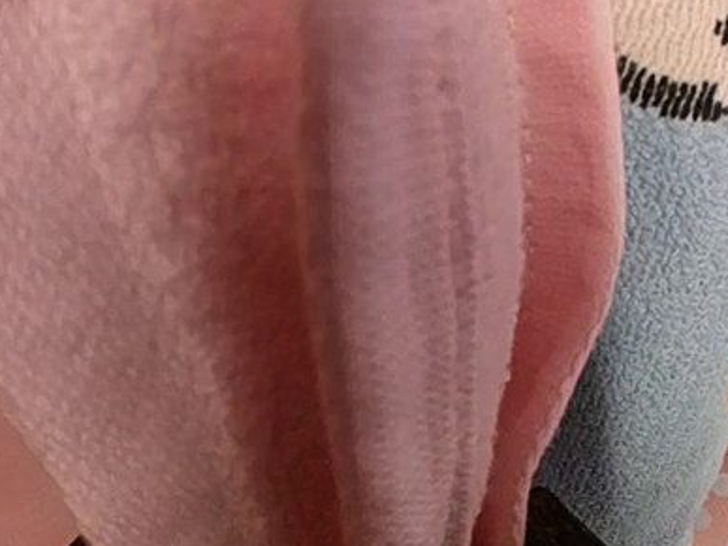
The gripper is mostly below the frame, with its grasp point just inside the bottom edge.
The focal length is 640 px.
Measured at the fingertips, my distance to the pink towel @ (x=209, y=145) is 70 millimetres.
